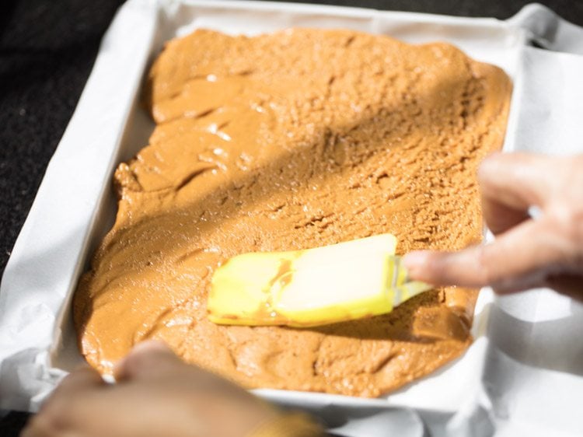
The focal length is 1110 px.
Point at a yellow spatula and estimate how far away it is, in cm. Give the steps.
Pixel: (312, 285)
Opposite edges: (209, 296), (428, 285)
Size in pixels = √((428 - 209)² + (296 - 285)²) = 219 px
Actual size ≈ 11.0 cm
Distance = focal length · actual size / size in pixels = 1110 · 11.0 / 219 = 55.8 cm
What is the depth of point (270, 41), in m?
0.702
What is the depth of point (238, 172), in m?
0.635
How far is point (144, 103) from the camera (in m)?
0.683
